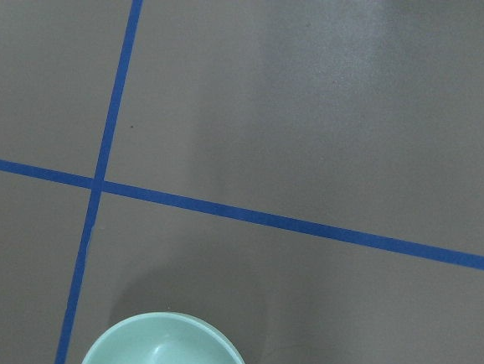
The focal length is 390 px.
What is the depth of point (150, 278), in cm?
33.5
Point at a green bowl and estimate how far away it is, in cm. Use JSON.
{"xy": [164, 356], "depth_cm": 32.0}
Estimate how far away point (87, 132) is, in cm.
35.2
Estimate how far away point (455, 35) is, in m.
0.301
